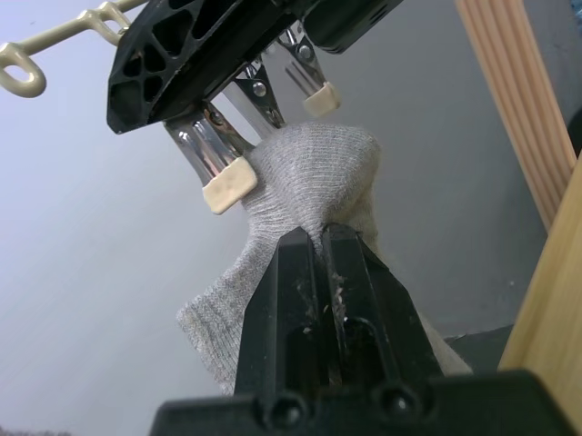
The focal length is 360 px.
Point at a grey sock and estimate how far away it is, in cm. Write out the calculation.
Pixel: (316, 168)
Edges: (181, 326), (379, 147)
Apparent span = √((379 - 181)² + (326 - 147)²) = 267 px
Actual span ≈ 8.2 cm
Distance from the camera = focal length · actual span / apparent span = 360 · 8.2 / 267 = 11.1 cm
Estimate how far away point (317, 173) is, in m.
0.104
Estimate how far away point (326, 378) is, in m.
0.064
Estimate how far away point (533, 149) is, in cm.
38.3
